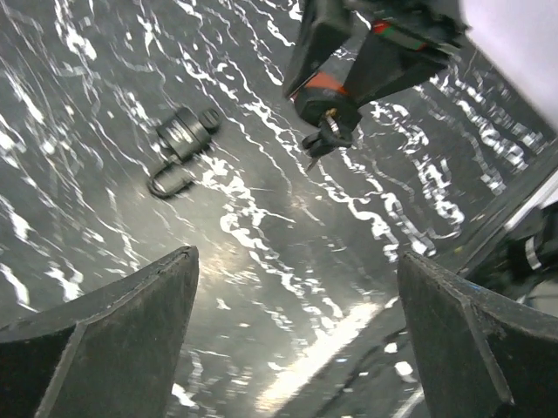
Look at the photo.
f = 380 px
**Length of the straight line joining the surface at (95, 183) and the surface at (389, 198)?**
approximately 37.9 centimeters

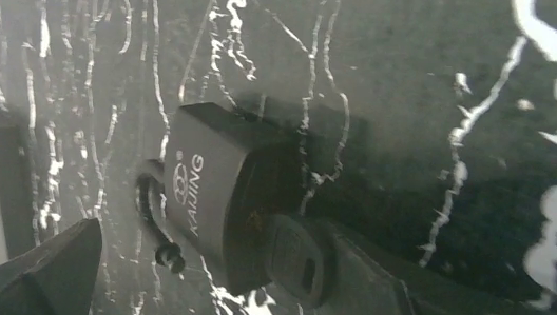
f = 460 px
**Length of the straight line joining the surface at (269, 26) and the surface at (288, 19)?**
approximately 0.9 centimeters

